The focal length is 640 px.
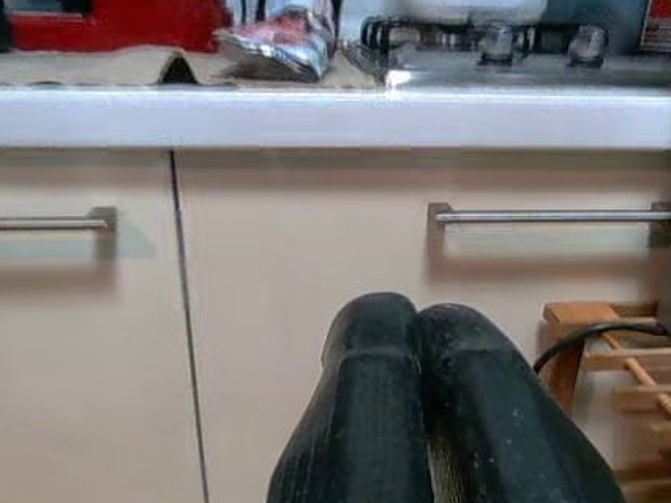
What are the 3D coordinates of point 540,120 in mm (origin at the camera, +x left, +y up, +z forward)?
(-147, 94, 456)

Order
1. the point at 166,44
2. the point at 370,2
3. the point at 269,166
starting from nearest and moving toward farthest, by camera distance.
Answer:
the point at 269,166 < the point at 166,44 < the point at 370,2

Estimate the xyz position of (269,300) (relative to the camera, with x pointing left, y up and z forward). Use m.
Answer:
(0.054, -0.039, 0.516)

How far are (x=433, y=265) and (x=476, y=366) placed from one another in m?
0.44

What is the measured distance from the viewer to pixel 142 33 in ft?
2.50

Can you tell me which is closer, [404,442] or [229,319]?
[404,442]

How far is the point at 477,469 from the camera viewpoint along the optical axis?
0.06m

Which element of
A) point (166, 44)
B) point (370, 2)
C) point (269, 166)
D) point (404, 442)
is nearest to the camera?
point (404, 442)

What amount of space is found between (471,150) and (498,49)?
103 mm

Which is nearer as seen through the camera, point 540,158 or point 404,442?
point 404,442

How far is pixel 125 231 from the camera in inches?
19.23

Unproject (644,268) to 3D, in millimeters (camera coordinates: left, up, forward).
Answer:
(-256, -14, 518)

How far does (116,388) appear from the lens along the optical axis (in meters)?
0.54

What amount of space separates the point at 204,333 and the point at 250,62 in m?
0.22

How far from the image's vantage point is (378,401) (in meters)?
0.07

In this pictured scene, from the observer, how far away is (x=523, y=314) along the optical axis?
53.0 cm

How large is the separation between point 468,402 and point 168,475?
56.5cm

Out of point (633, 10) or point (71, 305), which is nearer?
point (71, 305)

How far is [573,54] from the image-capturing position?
0.54 meters

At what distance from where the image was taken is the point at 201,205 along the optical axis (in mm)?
484

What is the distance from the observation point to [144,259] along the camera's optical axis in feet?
1.63

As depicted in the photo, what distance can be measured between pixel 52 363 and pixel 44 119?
20.4 centimetres

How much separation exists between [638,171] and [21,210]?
466mm
